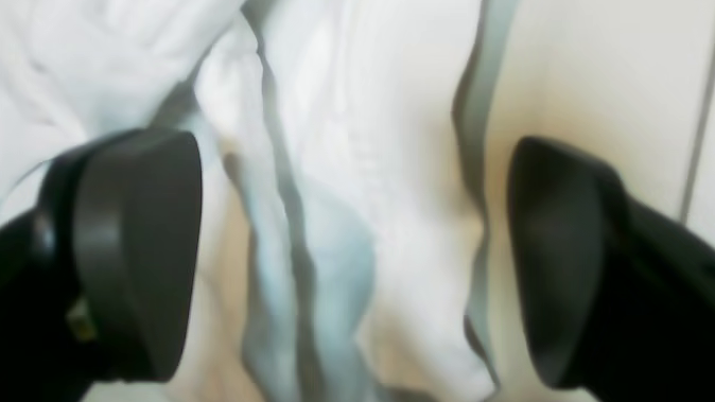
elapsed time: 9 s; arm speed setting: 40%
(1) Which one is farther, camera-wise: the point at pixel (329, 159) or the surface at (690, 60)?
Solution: The point at pixel (329, 159), by depth.
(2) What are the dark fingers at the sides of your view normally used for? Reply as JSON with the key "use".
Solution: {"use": "gripping and holding objects"}
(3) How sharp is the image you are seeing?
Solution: The image is quite blurry, with soft edges and little fine detail.
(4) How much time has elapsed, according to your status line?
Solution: The elapsed time is 9 seconds.
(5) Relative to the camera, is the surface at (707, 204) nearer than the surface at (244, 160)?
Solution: yes
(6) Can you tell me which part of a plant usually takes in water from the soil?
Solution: The roots usually take in water from the soil.
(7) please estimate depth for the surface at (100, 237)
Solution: About 7.5 cm.
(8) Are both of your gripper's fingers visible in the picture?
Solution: Yes, both are.
